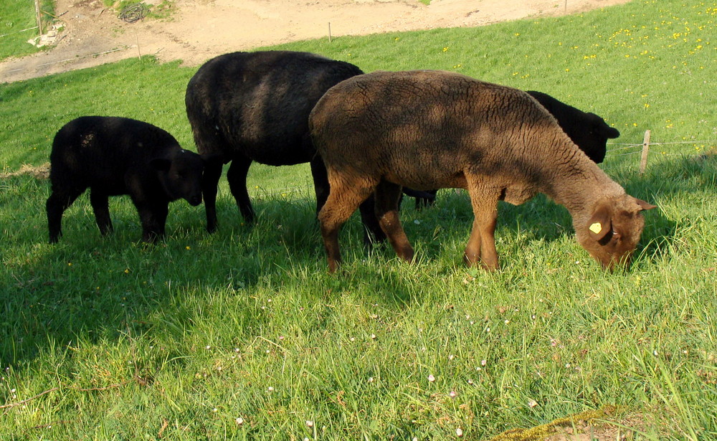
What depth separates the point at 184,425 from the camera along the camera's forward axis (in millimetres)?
3717

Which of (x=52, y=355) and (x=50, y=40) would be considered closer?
(x=52, y=355)

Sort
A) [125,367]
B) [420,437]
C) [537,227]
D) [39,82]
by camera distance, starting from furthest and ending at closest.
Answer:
[39,82], [537,227], [125,367], [420,437]

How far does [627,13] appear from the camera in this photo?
1214 inches

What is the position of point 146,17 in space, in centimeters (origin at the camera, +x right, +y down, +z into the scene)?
(-1309, -1253, 3903)

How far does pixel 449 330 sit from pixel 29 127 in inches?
1039

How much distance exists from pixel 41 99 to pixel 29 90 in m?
1.77

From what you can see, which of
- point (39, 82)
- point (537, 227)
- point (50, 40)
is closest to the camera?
point (537, 227)

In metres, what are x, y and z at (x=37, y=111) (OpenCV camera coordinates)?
(-14.28, -4.85, 28.12)

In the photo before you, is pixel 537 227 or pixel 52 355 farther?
pixel 537 227

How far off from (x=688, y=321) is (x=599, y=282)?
99cm

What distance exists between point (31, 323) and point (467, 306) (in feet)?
11.7

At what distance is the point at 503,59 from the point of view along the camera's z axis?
28094 mm

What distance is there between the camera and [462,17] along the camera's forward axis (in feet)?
115

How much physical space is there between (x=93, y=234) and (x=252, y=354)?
4316mm

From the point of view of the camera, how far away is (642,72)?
82.0ft

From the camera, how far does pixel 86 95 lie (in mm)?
29547

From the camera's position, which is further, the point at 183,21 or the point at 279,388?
the point at 183,21

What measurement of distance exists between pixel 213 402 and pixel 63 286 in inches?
117

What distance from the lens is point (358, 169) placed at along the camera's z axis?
6125mm

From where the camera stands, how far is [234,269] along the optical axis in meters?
6.22

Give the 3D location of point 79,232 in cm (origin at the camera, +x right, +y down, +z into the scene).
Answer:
(-355, 16, 804)

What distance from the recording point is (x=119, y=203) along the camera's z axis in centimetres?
1024
